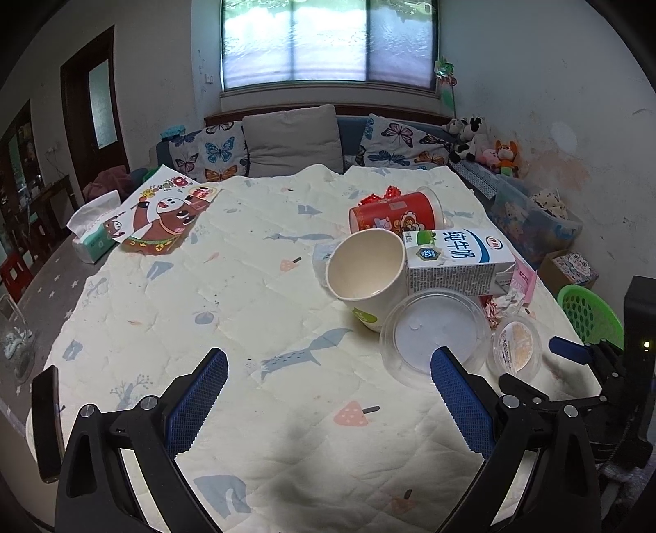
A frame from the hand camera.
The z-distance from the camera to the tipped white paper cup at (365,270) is 22.8 centimeters.
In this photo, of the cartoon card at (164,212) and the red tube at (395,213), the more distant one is the cartoon card.
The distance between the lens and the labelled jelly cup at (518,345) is 19.4 centimeters.
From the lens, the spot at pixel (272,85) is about 174.9 centimeters away.
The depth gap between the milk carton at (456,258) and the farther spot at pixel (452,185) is 33.8 centimeters.
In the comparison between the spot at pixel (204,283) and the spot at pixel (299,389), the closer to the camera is the spot at pixel (299,389).
